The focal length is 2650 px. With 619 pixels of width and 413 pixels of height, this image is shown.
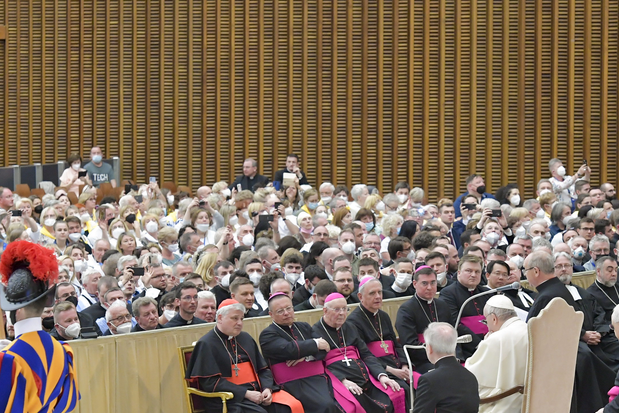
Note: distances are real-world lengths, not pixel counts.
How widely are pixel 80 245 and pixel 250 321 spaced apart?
298 inches

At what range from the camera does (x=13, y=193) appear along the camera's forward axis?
3117 centimetres

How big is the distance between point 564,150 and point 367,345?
62.5 feet

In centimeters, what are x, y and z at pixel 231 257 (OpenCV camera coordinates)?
(-67, 44, 2278)

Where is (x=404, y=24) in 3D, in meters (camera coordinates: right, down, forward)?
(1.36, -2.60, 37.94)

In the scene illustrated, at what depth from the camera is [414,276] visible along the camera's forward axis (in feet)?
62.5

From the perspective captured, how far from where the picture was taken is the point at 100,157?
3966 centimetres

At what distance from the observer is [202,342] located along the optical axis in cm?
1641

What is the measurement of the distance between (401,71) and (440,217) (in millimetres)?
10313

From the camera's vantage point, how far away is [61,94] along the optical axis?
4173 centimetres

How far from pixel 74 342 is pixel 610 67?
21500 millimetres

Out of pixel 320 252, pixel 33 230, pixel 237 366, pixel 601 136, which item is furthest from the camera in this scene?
pixel 601 136

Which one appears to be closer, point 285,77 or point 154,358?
point 154,358

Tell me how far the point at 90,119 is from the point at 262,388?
81.8ft

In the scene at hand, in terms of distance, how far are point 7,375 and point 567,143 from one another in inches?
1080

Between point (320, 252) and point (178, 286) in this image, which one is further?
point (320, 252)

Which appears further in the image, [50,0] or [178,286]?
[50,0]

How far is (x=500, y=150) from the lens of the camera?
3750cm

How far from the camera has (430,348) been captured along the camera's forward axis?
517 inches

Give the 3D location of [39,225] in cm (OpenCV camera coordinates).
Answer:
(-281, 20, 2767)

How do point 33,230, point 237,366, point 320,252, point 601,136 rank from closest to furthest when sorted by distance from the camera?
point 237,366 → point 320,252 → point 33,230 → point 601,136

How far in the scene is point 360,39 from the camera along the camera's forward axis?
38.4 m

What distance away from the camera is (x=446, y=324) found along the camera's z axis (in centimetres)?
1293
